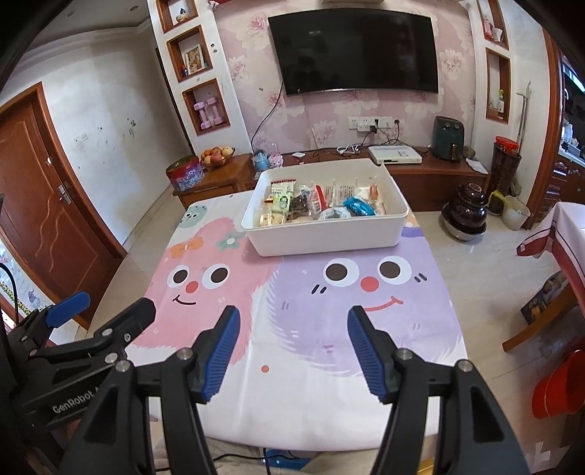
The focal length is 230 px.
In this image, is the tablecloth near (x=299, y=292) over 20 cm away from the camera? Yes.
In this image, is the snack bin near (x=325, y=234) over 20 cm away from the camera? Yes.
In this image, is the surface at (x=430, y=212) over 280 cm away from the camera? No.
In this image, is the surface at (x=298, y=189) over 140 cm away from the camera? No.
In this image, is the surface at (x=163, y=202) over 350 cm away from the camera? No.
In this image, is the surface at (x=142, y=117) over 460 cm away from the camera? No.
